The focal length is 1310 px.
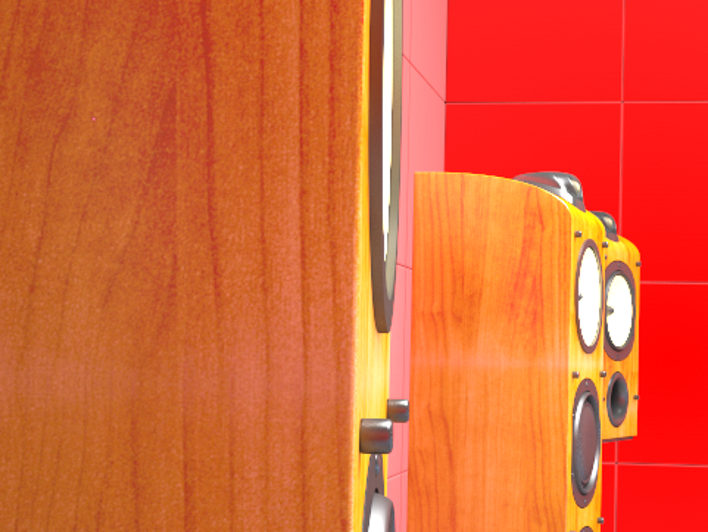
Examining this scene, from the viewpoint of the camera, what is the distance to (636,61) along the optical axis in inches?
141

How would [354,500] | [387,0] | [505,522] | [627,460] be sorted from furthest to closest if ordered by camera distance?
1. [627,460]
2. [505,522]
3. [387,0]
4. [354,500]

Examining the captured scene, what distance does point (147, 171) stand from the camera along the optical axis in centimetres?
34

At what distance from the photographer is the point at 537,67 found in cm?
365

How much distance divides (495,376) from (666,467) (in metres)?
1.88

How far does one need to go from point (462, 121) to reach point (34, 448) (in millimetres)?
3406

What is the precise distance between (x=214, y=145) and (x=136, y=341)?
0.17ft

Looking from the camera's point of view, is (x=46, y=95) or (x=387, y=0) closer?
(x=46, y=95)

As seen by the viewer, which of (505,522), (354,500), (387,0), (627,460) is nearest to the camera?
(354,500)

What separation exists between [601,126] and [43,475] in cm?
338

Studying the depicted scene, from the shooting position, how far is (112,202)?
0.34m

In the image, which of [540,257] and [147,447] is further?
[540,257]

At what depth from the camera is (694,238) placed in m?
3.51

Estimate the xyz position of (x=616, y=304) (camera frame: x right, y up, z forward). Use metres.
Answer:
(0.48, -0.07, 2.37)

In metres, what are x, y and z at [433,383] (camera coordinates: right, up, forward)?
(0.11, -0.16, 1.80)

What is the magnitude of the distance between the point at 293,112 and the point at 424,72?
3.10 meters

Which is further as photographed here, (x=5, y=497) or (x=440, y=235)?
(x=440, y=235)

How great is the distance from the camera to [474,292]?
1787 millimetres

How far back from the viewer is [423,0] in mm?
3373

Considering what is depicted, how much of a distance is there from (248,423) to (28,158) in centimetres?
9

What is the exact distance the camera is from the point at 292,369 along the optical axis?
1.09 ft

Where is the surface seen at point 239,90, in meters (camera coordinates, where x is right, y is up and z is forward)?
(-0.03, 0.04, 0.34)

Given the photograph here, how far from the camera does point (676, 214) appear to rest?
11.6ft
